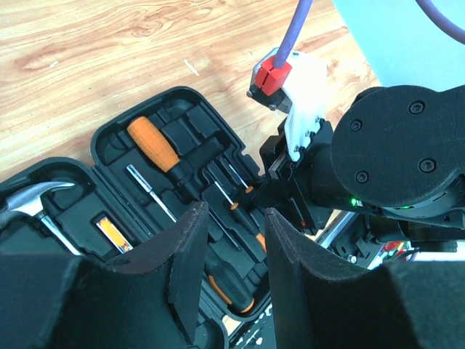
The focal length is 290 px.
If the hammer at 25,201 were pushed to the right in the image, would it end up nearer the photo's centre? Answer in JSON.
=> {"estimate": "yes"}
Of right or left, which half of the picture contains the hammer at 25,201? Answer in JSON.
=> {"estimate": "left"}
